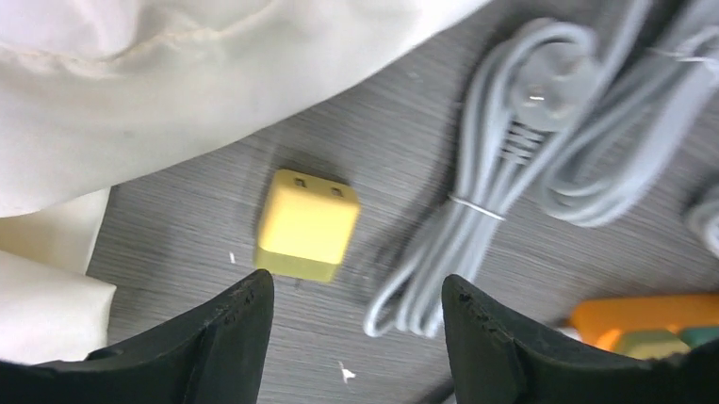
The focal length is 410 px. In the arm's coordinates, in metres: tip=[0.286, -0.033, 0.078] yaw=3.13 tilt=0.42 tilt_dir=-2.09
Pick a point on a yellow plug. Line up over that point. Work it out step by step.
Yellow plug: pixel (307, 225)
Going straight down, the gripper lands at: (336, 222)
Offset right in the image ≈ -0.014 m
Offset up in the image ≈ 0.000 m
Image right, in the arm's axes = (cos(yaw), sin(yaw)) = (cos(3.13), sin(3.13)) = (-1.000, 0.012)
Image up, in the arm's axes = (-sin(yaw), cos(yaw)) = (-0.012, -1.000)
Move = offset right · image right + offset up · image up = -0.014 · (-1.000, 0.012) + 0.000 · (-0.012, -1.000) = (0.014, 0.000) m
New position = tip + move = (0.286, -0.033) + (0.014, 0.000) = (0.300, -0.033) m
Distance to move = √(0.014² + 0.000²) = 0.014 m
Lined up before moving (within 0.02 m)? 0.014 < 0.02, so yes
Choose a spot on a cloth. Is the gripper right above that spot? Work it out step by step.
Cloth: pixel (152, 86)
Going straight down, the gripper lands at: (336, 222)
Offset right in the image ≈ -0.059 m
Offset up in the image ≈ 0.066 m
Image right, in the arm's axes = (cos(yaw), sin(yaw)) = (cos(3.13), sin(3.13)) = (-1.000, 0.012)
Image up, in the arm's axes = (-sin(yaw), cos(yaw)) = (-0.012, -1.000)
Move = offset right · image right + offset up · image up = -0.059 · (-1.000, 0.012) + 0.066 · (-0.012, -1.000) = (0.058, -0.067) m
New position = tip + move = (0.286, -0.033) + (0.058, -0.067) = (0.344, -0.100) m
Distance to move = √(0.058² + (-0.067)²) = 0.089 m
Lined up (within 0.02 m)? 0.089 ≥ 0.02, so no
